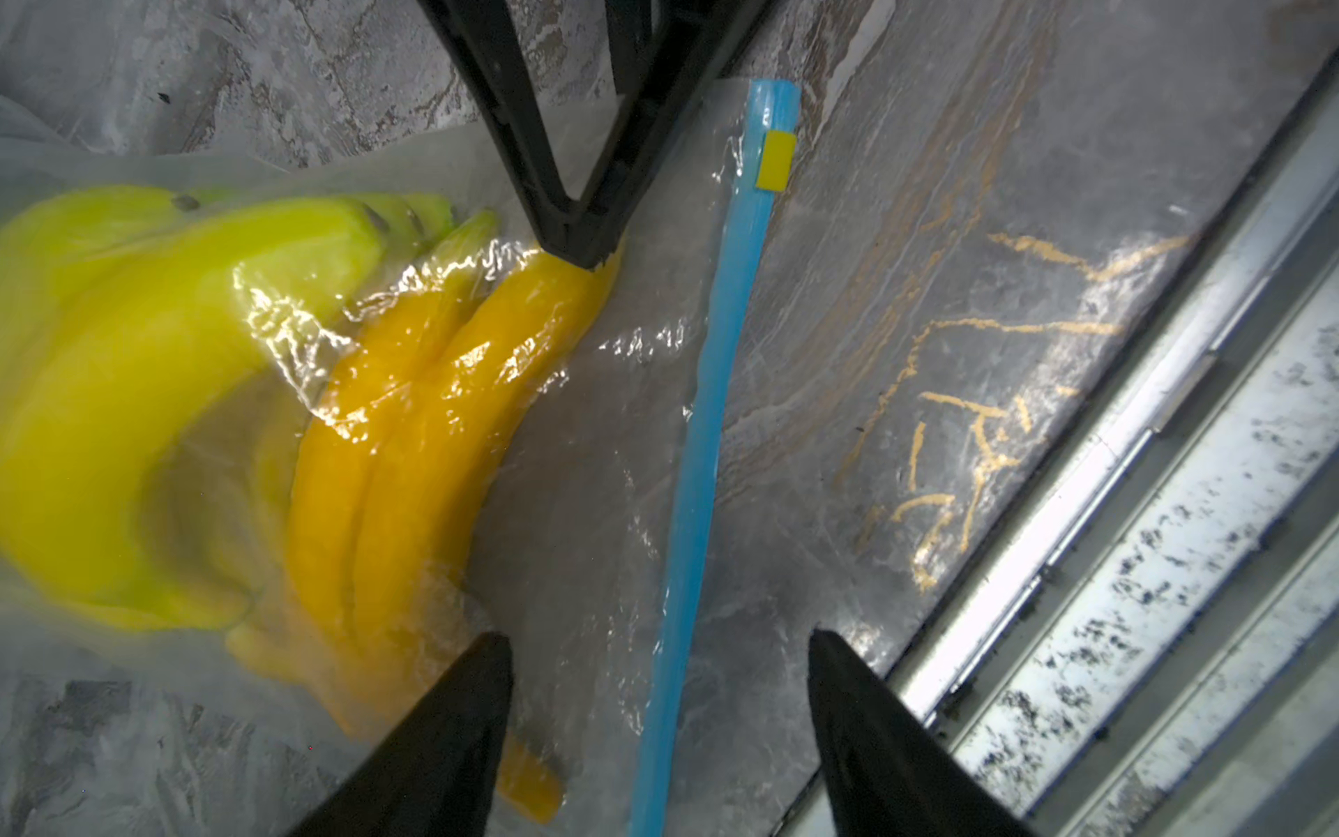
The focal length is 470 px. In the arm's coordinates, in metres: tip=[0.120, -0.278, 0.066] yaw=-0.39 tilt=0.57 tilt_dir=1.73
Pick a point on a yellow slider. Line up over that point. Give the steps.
Yellow slider: at (777, 159)
Where the gripper would land: (718, 562)
Gap right in the image ≈ 0.020 m
Gap up in the image ≈ 0.117 m
Image right, in the arm's axes = (cos(yaw), sin(yaw)) = (cos(-0.39), sin(-0.39)) = (0.925, -0.380)
Image up, in the arm's axes = (-sin(yaw), cos(yaw)) = (0.380, 0.925)
Move = gap right × image right + gap up × image up = 0.020 × (0.925, -0.380) + 0.117 × (0.380, 0.925) = (0.063, 0.101) m
Goal = tip + move = (0.120, -0.278) + (0.063, 0.101) = (0.183, -0.177) m
Distance to move = √(0.063² + 0.101²) = 0.119 m
Lined up before moving (within 0.02 m)? 0.119 ≥ 0.02, so no
